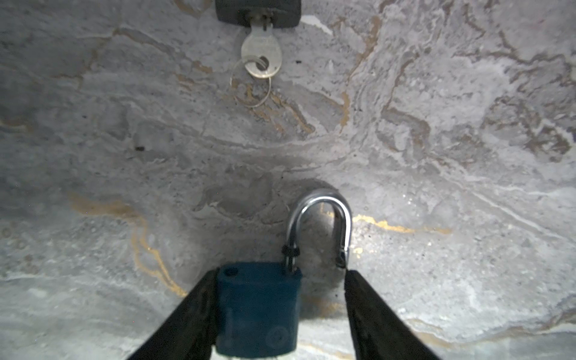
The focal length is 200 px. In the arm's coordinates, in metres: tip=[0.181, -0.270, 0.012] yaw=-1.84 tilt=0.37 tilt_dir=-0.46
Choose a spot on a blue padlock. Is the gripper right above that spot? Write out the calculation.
Blue padlock: pixel (259, 311)
Where the gripper would land: (281, 284)
Gap right in the image: about -0.010 m
Gap up in the image: about -0.004 m
Image right, in the arm's axes = (cos(yaw), sin(yaw)) = (cos(-1.84), sin(-1.84)) = (-0.266, -0.964)
Image up, in the arm's axes = (-sin(yaw), cos(yaw)) = (0.964, -0.266)
Move = gap right * image right + gap up * image up = -0.010 * (-0.266, -0.964) + (-0.004) * (0.964, -0.266) = (-0.001, 0.011) m
New position = tip + move = (0.181, -0.270) + (-0.001, 0.011) = (0.180, -0.259) m
Distance to move = sqrt((-0.001)^2 + 0.011^2) = 0.011 m
Lined up (within 0.02 m)? 0.011 < 0.02, so yes
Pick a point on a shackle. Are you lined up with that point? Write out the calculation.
Shackle: pixel (316, 194)
Where the gripper would land: (281, 284)
Gap right in the image: about 0.016 m
Gap up in the image: about 0.039 m
Image right, in the arm's axes = (cos(yaw), sin(yaw)) = (cos(-1.84), sin(-1.84)) = (-0.266, -0.964)
Image up, in the arm's axes = (-sin(yaw), cos(yaw)) = (0.964, -0.266)
Move = gap right * image right + gap up * image up = 0.016 * (-0.266, -0.964) + 0.039 * (0.964, -0.266) = (0.033, -0.026) m
New position = tip + move = (0.181, -0.270) + (0.033, -0.026) = (0.214, -0.296) m
Distance to move = sqrt(0.033^2 + (-0.026)^2) = 0.042 m
Lined up (within 0.02 m)? 0.042 >= 0.02, so no
